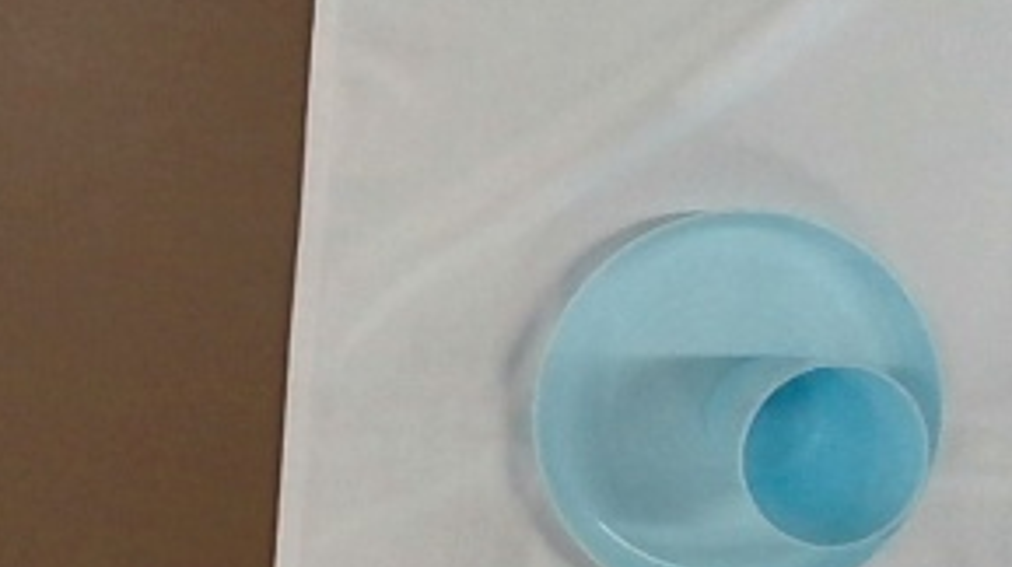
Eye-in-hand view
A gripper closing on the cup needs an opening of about 7.3 cm.
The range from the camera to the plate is 62.7 cm.
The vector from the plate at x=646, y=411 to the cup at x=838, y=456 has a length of 8.8 cm.
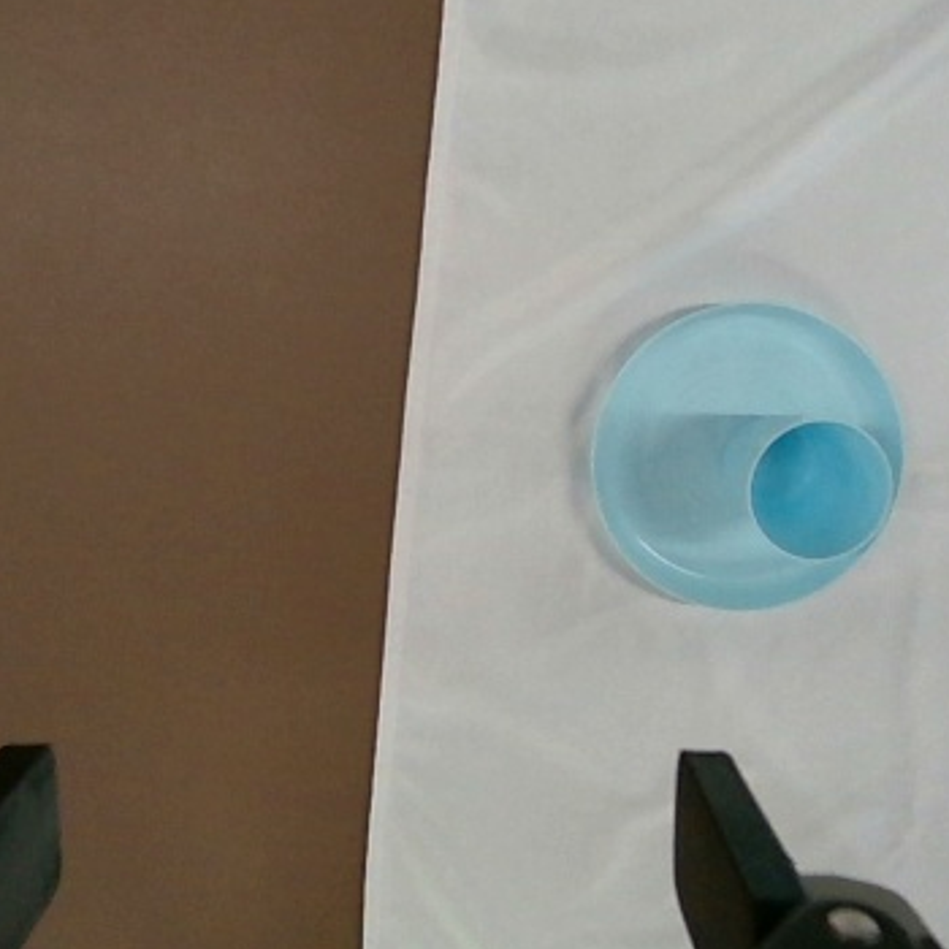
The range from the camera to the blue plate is 63.4 cm.
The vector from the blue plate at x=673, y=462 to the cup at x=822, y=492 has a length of 8.9 cm.
